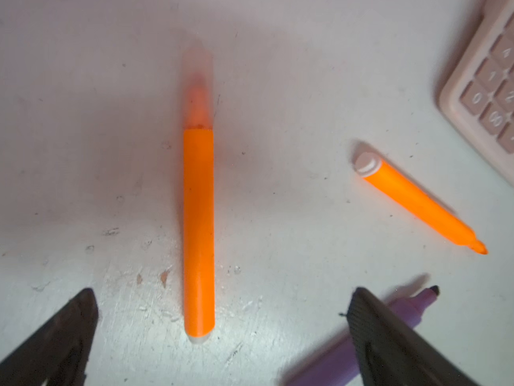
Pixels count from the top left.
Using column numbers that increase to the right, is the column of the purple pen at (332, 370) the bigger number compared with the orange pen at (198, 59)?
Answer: Yes
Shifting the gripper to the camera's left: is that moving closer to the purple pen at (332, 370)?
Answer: No
